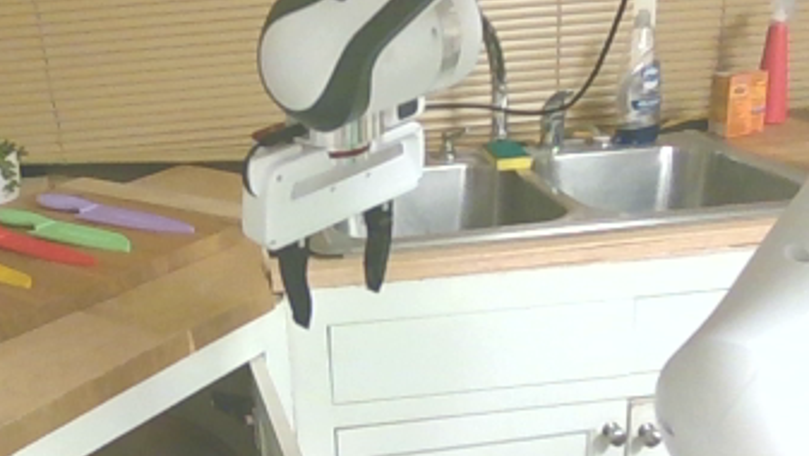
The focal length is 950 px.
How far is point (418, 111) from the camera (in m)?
0.852
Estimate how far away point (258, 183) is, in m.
0.790
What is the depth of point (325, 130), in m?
0.682
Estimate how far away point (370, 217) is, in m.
0.904
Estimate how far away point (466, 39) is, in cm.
70.4
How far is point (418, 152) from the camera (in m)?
0.889
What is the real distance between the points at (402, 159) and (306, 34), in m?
0.265
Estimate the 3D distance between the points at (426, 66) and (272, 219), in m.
0.192
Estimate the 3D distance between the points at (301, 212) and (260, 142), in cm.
7.5
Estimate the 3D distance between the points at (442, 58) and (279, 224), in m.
0.202
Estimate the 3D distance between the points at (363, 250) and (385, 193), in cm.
7.2
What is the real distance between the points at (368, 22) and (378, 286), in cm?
37.1
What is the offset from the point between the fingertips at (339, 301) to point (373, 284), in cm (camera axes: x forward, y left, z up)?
1.5, -3.4, 1.6
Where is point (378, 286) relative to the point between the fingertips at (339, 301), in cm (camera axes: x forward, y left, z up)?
1.3, -3.8, 1.4
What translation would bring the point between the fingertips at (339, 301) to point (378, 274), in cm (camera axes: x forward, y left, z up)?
0.7, -3.8, 2.6
